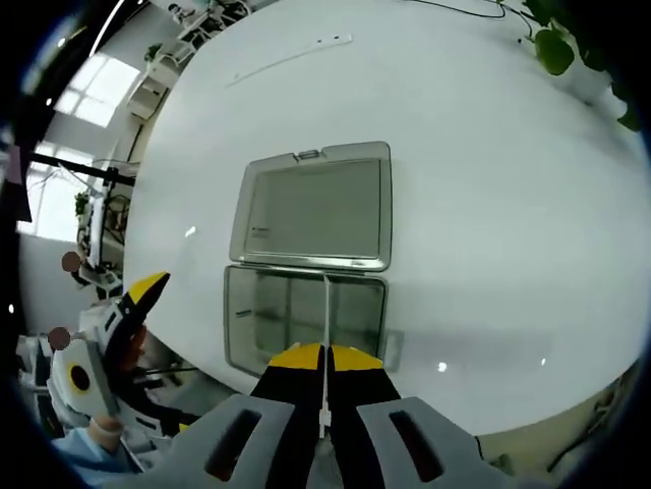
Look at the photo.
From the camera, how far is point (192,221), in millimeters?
Around 307 mm
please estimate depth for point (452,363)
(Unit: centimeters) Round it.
Around 16 cm
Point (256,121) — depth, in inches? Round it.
Around 11 in
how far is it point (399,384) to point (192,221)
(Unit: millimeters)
Around 370 mm
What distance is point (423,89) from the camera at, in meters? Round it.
Around 0.19 m
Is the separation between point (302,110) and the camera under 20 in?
Yes
